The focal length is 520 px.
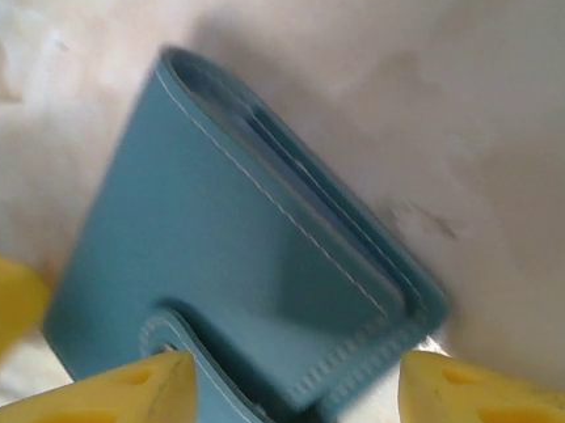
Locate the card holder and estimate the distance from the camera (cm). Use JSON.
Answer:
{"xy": [231, 241], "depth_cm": 10.2}

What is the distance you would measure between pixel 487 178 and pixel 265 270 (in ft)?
0.144

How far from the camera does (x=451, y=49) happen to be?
0.279 feet

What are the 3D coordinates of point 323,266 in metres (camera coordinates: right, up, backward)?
(0.007, -0.010, -0.095)

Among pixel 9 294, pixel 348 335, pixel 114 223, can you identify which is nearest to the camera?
pixel 348 335

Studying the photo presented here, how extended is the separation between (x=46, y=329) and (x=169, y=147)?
0.091 metres

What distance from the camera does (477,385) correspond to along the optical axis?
7.6 cm

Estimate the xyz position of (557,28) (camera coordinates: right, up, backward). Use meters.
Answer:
(0.042, 0.028, -0.075)

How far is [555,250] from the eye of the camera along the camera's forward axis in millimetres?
84

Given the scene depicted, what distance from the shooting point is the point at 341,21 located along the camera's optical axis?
3.77 inches

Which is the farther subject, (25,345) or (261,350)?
(25,345)

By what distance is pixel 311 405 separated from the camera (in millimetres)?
108

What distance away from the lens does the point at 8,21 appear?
0.536 feet

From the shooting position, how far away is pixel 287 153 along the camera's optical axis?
10.4 cm

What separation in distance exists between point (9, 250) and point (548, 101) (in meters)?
0.192

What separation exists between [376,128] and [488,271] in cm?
3.3

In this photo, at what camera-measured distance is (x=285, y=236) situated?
0.317 ft

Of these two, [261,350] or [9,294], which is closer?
[261,350]
